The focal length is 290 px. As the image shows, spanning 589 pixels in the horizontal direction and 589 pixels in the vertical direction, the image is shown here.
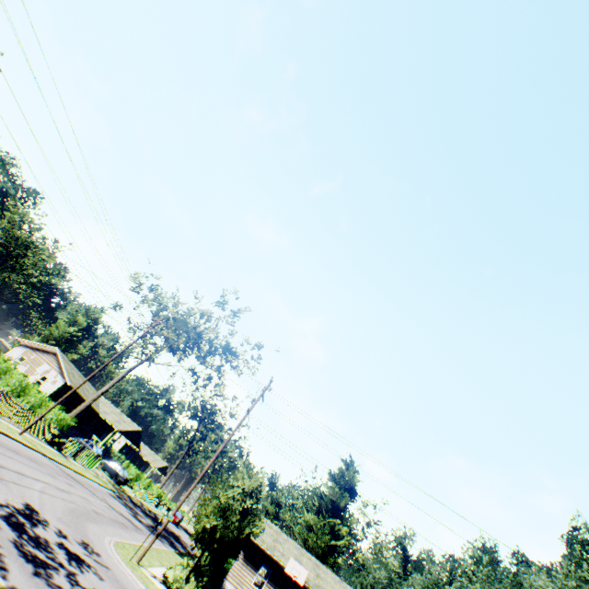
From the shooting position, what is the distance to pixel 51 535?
33.8ft

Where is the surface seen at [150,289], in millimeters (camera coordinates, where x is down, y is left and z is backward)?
(-669, 19043, -38938)

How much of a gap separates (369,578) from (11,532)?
8047 centimetres

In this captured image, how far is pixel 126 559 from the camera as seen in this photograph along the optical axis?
1394cm

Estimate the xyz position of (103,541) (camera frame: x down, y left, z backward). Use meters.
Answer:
(11.69, 9.04, -13.94)

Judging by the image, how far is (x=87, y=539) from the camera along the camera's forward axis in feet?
41.2

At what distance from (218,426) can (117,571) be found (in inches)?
2049

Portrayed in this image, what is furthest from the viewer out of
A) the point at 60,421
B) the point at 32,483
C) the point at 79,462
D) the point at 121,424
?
the point at 121,424

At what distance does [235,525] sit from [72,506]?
845 centimetres

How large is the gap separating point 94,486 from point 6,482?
55.3 feet

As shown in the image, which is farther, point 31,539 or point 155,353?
point 155,353

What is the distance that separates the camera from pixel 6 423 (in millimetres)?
19234

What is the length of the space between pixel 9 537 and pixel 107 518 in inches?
519

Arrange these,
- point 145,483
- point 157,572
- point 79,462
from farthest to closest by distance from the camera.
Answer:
point 145,483 > point 79,462 > point 157,572

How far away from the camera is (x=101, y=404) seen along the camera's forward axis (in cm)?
4906

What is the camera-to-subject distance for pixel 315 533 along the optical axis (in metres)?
37.3

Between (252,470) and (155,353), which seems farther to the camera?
(155,353)

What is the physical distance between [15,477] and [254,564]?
22273 mm

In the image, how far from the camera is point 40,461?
1795cm

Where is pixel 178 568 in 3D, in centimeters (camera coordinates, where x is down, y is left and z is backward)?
(1459, 620, -1570)

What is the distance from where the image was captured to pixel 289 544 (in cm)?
2934

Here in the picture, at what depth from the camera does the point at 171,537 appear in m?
33.3
